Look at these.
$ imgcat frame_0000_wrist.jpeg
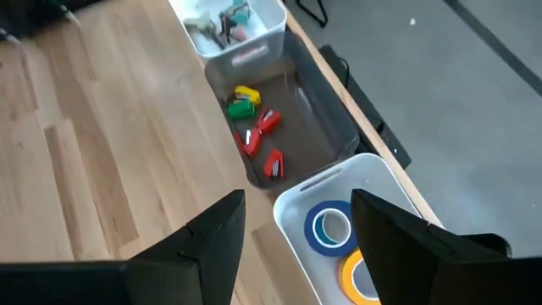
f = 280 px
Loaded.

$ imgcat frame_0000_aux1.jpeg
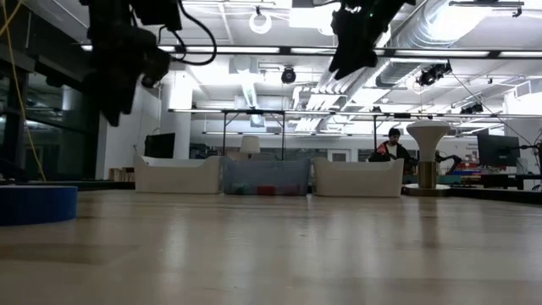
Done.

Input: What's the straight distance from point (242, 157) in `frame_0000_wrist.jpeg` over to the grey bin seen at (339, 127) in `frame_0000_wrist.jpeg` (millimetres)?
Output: 136mm
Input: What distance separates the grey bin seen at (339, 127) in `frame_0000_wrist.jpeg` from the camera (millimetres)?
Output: 366mm
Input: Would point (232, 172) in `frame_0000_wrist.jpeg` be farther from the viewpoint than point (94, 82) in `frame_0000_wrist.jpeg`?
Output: no
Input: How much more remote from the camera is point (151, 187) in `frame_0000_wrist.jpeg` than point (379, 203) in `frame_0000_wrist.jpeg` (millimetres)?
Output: 297mm
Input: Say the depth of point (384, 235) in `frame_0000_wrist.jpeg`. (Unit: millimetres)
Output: 79mm
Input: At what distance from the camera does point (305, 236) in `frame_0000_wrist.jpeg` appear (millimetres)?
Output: 346mm
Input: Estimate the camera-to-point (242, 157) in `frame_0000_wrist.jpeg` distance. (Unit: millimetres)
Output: 370mm
